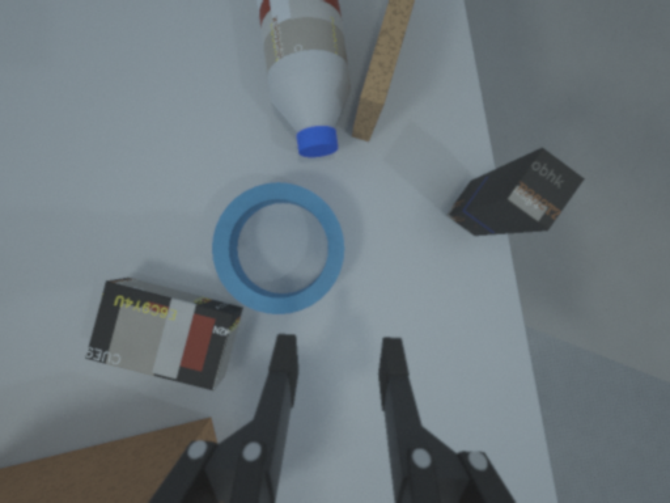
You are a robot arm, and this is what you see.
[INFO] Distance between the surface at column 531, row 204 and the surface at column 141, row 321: 273 millimeters
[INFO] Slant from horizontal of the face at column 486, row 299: 0°
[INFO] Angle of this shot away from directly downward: 2°
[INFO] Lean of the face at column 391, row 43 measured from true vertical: 90°
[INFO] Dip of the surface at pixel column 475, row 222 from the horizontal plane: 90°
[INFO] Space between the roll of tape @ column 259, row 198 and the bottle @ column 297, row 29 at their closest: 22 millimeters
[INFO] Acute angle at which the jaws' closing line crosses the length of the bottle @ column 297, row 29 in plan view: 81°
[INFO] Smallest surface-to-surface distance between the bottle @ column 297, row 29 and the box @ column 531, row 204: 103 millimeters
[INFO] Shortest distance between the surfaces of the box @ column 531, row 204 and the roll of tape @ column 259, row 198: 90 millimeters
